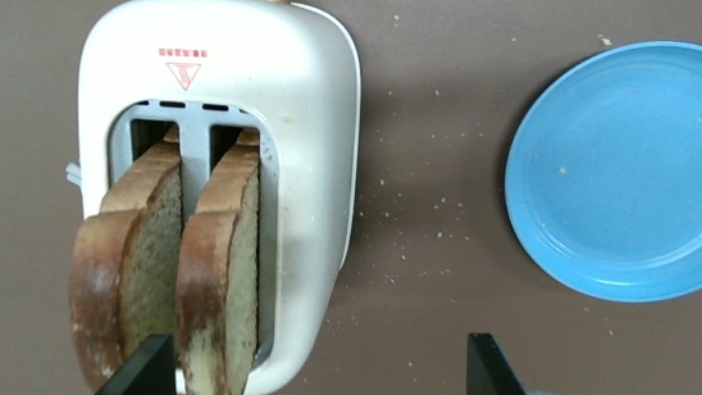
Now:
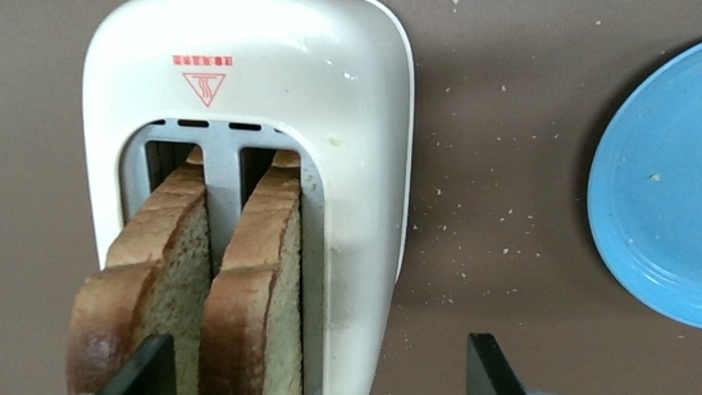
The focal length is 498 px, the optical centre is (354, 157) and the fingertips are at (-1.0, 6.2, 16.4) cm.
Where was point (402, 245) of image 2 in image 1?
[350, 228]
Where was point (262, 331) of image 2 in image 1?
[227, 254]
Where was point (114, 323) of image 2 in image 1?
[109, 250]
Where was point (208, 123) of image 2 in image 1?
[185, 104]
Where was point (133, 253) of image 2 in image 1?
[123, 201]
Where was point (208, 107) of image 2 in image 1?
[185, 90]
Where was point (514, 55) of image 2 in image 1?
[445, 65]
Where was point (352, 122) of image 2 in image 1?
[303, 105]
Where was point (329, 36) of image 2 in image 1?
[287, 37]
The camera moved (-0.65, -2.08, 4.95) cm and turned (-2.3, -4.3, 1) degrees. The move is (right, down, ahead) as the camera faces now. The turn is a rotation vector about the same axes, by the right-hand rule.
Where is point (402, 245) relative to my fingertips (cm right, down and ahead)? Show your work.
Match in image 1: (350, 228)
Lens distortion: small
With the camera's turn undone = (350, 228) rotated by (2.3, 4.3, -1) degrees = (388, 208)
Shift in y = 208 − 245 = -37 px
Pixels from centre = 208 − 157 = 51 px
Depth = (focal length × move down − pixels from centre × move ahead) / shift = (498 × (-2.08) − 51 × 4.95) / (-37) = (-1035.84 − 252.45) / (-37) = -1288.29 / (-37) = 34.8 cm
Right of the camera = (x − centre x) × depth / focal length = (402 − 354) × 34.8 / 498 = 3.4 cm
Down from the camera = (y − centre y) × depth / focal length = (245 − 157) × 34.8 / 498 = 6.1 cm
From the fingertips = (right, down, depth) − fingertips = (3.4, 6.1, 34.8) − (-1.0, 6.2, 16.4) = (4.4, -0.1, 18.4) cm
Would closing now pinch that exact spot? no
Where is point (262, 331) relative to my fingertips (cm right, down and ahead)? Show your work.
Match in image 1: (227, 254)
Lens distortion: small
With the camera's turn undone = (227, 254) rotated by (2.3, 4.3, -1) degrees = (268, 234)
Shift in y = 234 − 331 = -97 px
Pixels from centre = 234 − 157 = 77 px
Depth = (focal length × move down − pixels from centre × move ahead) / shift = (498 × (-2.08) − 77 × 4.95) / (-97) = (-1035.84 − 381.15) / (-97) = -1416.99 / (-97) = 14.6 cm
Right of the camera = (x − centre x) × depth / focal length = (262 − 354) × 14.6 / 498 = -2.7 cm
Down from the camera = (y − centre y) × depth / focal length = (331 − 157) × 14.6 / 498 = 5.1 cm
From the fingertips = (right, down, depth) − fingertips = (-2.7, 5.1, 14.6) − (-1.0, 6.2, 16.4) = (-1.7, -1.1, -1.8) cm
Would closing now pinch that exact spot? maybe
